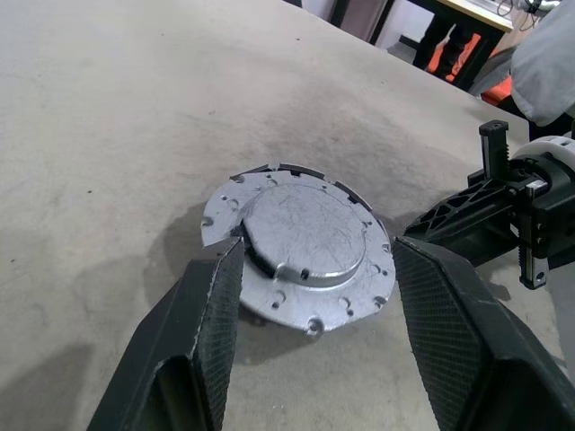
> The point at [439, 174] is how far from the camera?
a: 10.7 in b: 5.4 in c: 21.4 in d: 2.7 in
a
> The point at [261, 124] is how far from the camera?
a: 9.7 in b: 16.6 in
a
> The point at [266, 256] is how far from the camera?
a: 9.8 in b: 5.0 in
b
